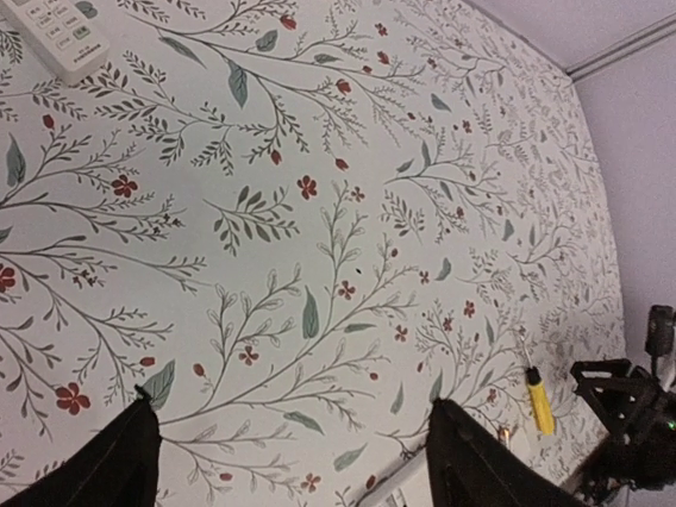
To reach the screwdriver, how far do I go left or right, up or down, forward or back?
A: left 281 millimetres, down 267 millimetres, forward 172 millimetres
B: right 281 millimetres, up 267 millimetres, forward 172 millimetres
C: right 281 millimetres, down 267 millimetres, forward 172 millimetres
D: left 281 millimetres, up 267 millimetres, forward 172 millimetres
C
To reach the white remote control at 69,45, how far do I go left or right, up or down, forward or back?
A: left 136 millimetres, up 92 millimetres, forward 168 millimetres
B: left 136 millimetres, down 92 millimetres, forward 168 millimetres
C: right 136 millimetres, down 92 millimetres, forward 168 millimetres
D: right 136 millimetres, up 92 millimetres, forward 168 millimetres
A
